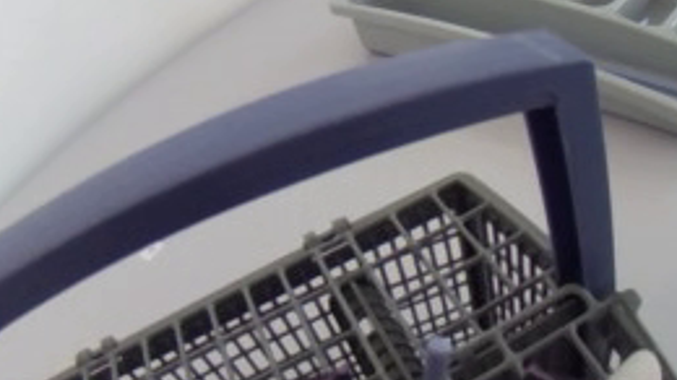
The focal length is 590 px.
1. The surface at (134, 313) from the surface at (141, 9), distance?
41.6 cm
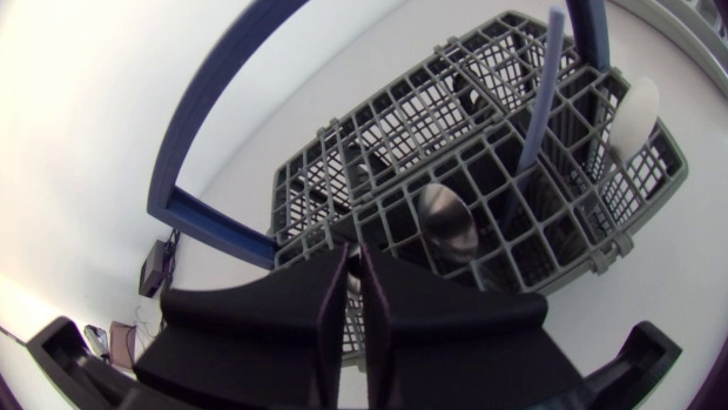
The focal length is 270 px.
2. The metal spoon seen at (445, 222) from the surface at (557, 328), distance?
14.6 cm
